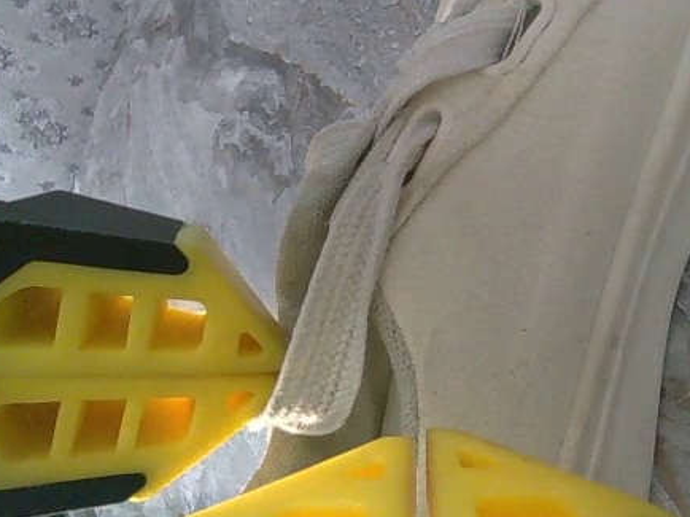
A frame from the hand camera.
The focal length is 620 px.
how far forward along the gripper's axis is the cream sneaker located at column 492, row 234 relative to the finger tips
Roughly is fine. 0.04 meters
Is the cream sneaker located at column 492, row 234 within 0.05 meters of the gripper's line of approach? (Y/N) Y
